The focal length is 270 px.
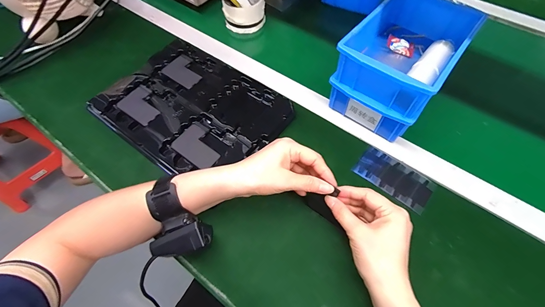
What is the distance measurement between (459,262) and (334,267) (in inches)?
6.27

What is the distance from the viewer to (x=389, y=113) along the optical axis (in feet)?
1.225

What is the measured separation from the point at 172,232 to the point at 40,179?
1204mm

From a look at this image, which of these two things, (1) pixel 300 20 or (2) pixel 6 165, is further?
(2) pixel 6 165

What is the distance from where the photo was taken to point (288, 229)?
359 mm

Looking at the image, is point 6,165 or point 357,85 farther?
point 6,165

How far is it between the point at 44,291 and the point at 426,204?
0.449m

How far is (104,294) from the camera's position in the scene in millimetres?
632

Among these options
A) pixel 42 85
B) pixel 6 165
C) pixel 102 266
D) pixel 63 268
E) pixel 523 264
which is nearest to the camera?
pixel 63 268

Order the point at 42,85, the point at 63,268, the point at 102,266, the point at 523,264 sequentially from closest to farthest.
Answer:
the point at 63,268, the point at 523,264, the point at 42,85, the point at 102,266

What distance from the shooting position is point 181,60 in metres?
0.504

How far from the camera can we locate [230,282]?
32.6cm

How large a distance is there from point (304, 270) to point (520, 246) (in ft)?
0.916

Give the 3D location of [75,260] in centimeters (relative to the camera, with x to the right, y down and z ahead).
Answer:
(-22.3, 12.1, 30.0)

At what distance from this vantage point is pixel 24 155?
135.9 cm

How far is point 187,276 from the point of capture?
66.4 centimetres

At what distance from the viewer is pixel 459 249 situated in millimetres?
342

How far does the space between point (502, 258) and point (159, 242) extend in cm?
42.4

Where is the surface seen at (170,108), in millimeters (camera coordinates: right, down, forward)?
(-169, -75, 442)

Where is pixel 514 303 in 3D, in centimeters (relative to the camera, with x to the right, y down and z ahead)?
(28.4, 17.6, 31.2)

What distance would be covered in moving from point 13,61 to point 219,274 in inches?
21.80

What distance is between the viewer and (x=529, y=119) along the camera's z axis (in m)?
0.523

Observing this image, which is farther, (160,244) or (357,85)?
(357,85)
